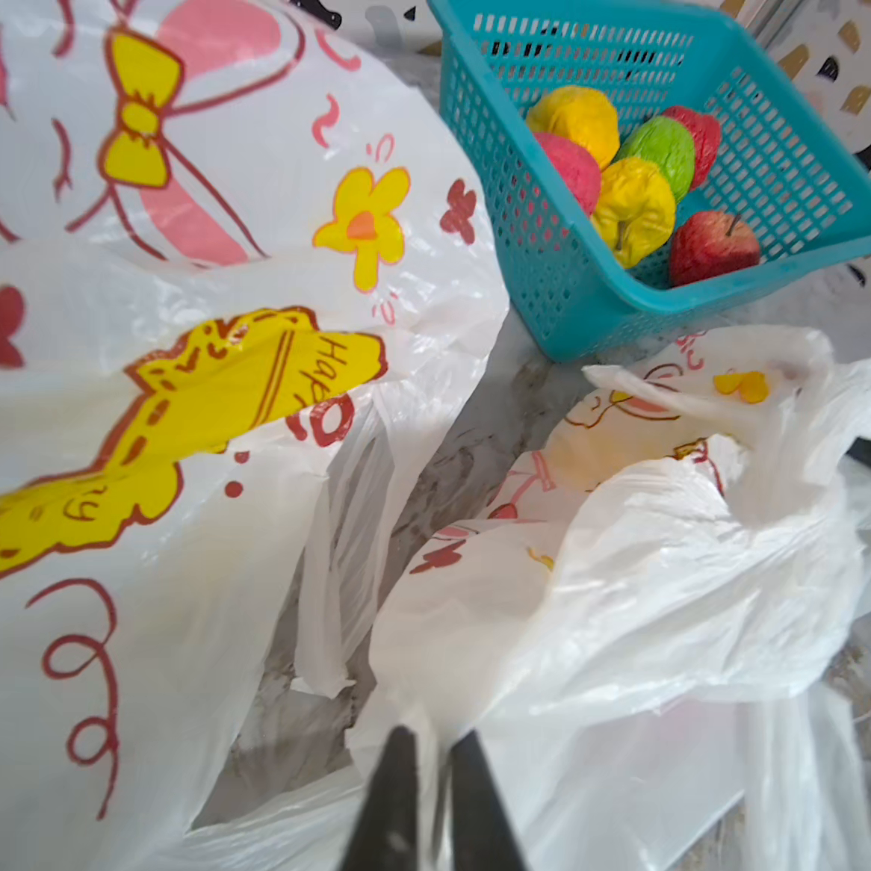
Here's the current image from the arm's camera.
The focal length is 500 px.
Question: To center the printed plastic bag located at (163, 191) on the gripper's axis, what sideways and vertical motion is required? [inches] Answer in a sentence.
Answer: It's 2.5 inches left and 3.5 inches up in the gripper's frame.

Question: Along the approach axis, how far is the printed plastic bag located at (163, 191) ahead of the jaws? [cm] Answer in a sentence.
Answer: The fingertips would draw level with the printed plastic bag located at (163, 191) after a forward move of 7.0 centimeters.

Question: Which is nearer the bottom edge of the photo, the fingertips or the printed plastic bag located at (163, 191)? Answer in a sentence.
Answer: The fingertips are closer to the bottom edge than the printed plastic bag located at (163, 191).

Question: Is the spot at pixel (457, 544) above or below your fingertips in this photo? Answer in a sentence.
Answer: The spot at pixel (457, 544) appears above the fingertips in the photo.

